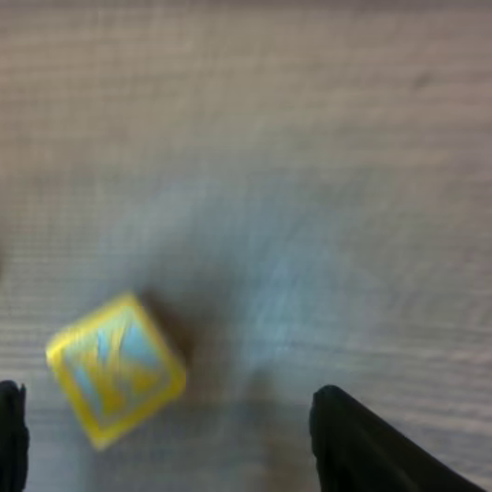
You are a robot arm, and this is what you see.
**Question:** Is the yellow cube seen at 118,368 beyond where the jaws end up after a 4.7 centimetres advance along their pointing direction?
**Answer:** no

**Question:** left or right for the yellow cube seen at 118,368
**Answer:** left

